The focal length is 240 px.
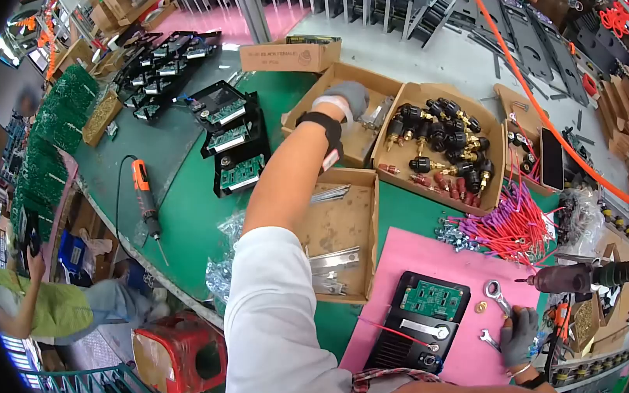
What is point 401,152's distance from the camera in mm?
449

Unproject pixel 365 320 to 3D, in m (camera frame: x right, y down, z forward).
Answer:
(0.081, 0.209, 0.356)

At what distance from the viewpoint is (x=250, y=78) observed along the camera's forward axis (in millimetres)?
577

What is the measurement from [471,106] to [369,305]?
18.84 inches

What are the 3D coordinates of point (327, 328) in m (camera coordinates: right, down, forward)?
(0.019, 0.236, 0.382)

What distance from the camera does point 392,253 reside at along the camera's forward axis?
1.293ft

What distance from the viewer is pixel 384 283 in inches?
15.00

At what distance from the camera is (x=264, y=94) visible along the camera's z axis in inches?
21.69

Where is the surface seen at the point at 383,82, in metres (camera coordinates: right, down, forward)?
(0.142, -0.238, 0.444)

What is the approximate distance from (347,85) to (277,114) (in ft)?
0.723

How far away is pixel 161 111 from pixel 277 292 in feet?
2.232

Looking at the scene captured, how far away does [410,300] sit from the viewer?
0.342 meters

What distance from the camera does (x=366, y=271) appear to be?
39.7 centimetres

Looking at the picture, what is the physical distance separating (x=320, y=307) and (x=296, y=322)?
23.5 centimetres

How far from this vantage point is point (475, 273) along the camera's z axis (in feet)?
1.170

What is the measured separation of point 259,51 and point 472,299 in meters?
0.633

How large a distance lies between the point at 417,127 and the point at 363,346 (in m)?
0.430

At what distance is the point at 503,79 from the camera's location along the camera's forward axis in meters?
0.491
